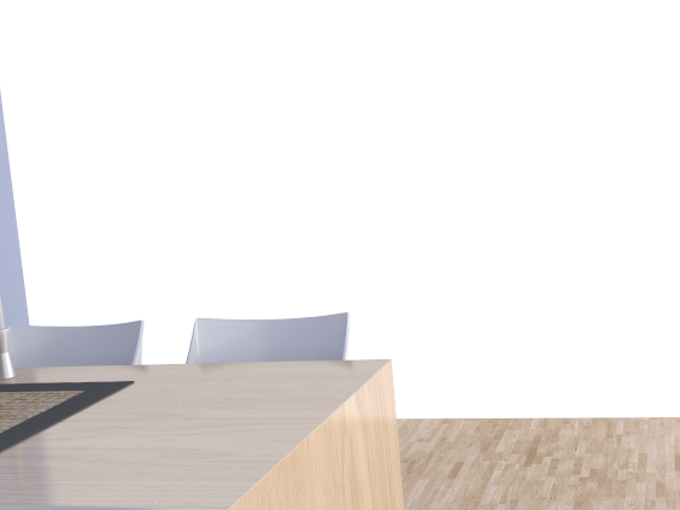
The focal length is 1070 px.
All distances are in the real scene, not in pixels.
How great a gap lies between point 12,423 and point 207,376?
1.57 ft

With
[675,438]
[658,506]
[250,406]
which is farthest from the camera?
[675,438]

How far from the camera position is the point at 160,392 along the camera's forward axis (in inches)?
92.9

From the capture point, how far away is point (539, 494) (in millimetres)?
3582

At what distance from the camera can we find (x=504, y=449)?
13.5ft

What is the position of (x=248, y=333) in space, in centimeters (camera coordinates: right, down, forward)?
(-25, 21, 290)

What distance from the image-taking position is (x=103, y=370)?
105 inches

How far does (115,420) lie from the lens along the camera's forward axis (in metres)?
2.14

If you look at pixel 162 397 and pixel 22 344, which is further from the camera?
pixel 22 344

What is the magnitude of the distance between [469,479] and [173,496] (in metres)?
2.32

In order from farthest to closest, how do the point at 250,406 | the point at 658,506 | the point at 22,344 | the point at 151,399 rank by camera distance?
the point at 658,506, the point at 22,344, the point at 151,399, the point at 250,406

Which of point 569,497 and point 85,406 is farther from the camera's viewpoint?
point 569,497

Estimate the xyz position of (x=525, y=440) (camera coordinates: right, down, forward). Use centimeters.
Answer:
(73, 73, 421)

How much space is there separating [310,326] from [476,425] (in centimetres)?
184

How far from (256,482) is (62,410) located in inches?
29.3

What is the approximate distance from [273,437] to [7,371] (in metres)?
1.03

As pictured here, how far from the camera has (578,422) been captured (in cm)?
440

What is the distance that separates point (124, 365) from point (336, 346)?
1.79ft

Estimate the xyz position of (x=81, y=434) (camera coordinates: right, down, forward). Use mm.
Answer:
(-500, 347, 2053)

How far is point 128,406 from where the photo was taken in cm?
225

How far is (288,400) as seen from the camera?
7.15 feet

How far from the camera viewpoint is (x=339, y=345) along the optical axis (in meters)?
2.78

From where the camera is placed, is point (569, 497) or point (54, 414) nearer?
point (54, 414)
